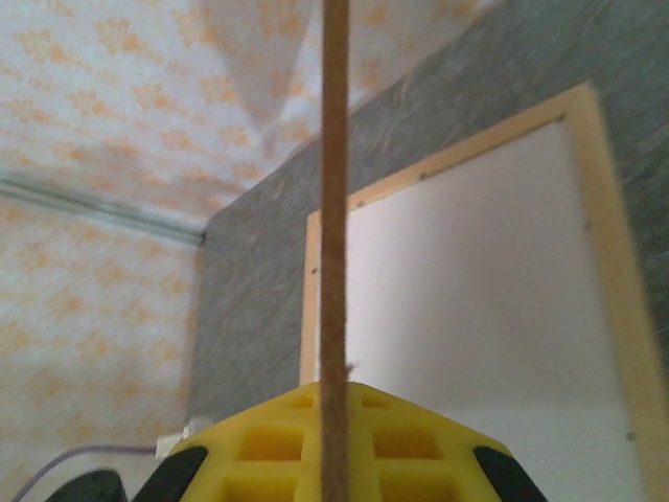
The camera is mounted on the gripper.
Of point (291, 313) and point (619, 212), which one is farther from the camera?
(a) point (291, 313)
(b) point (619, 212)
a
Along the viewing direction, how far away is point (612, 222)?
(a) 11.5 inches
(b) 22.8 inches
a
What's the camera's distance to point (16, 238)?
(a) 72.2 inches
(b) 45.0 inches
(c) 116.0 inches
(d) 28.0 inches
d
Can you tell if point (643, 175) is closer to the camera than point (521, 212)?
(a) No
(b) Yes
b
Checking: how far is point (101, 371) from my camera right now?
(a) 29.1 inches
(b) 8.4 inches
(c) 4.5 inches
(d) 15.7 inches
a
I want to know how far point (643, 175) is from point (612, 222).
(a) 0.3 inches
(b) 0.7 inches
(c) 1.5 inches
c
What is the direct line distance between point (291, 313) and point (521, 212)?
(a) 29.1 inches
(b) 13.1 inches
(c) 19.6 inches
b
